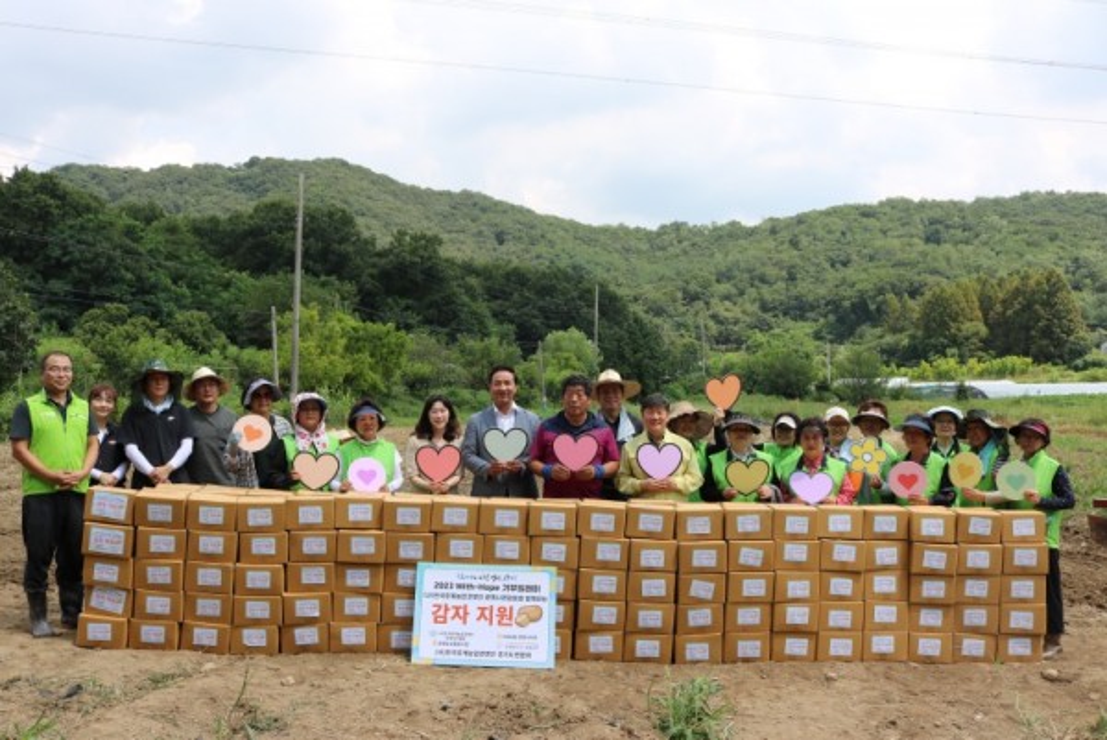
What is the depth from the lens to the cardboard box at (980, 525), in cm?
564.5
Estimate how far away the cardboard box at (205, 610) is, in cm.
543.8
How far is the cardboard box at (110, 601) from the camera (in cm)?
544.9
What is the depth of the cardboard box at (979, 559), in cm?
566.0
